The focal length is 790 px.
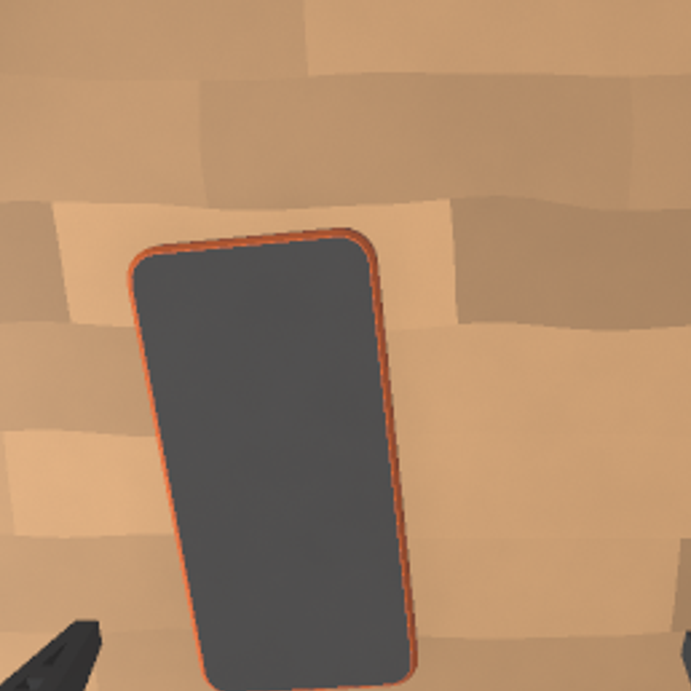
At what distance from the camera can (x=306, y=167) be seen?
22.1 cm

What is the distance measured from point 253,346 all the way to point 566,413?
9.3cm

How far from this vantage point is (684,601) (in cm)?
24.0

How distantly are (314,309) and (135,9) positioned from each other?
9.1cm

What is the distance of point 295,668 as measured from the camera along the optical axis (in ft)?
0.819

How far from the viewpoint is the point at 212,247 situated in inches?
8.70

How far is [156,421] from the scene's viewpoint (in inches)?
9.24

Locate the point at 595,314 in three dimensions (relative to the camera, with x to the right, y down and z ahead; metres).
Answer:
(0.071, -0.009, 0.222)

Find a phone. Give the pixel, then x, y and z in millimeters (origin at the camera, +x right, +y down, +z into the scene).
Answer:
[279, 456], at (-19, 33, 233)

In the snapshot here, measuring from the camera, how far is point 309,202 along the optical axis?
224 millimetres

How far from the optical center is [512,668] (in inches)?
9.90

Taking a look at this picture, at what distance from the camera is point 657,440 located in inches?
9.02

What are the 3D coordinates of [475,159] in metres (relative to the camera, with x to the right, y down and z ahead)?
(0.035, -0.050, 0.216)
